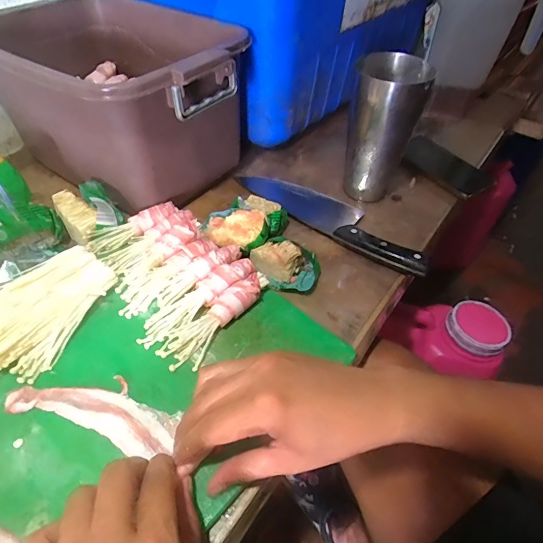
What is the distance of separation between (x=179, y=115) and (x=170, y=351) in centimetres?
24.6

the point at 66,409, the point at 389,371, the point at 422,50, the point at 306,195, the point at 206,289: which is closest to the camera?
the point at 389,371

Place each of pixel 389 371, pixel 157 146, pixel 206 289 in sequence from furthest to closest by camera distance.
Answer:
pixel 157 146, pixel 206 289, pixel 389 371

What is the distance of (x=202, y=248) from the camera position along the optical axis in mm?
424

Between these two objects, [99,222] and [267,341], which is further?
[99,222]

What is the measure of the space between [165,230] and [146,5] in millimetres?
372

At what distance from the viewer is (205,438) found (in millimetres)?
247

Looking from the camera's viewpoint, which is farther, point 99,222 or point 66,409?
point 99,222

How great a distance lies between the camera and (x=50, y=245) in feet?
1.487

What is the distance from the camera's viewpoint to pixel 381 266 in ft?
1.502

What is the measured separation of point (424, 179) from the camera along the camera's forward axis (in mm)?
607

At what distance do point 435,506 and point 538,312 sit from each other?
4.001 ft

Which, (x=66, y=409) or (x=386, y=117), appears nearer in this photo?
(x=66, y=409)

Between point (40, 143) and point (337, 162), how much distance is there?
1.436 feet

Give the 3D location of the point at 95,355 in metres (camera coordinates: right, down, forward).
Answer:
(-0.166, 0.079, 0.357)

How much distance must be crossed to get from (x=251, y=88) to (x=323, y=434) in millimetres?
480

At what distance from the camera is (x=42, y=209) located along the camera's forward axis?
1.442 feet

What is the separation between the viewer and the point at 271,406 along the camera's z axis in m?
0.231

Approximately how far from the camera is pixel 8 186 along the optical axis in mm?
424

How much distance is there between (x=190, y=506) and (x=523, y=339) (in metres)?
1.444

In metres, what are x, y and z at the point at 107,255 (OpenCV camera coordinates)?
(-0.191, -0.018, 0.442)

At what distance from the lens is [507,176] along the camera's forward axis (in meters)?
1.273

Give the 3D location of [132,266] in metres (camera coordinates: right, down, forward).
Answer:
(-0.153, -0.006, 0.416)
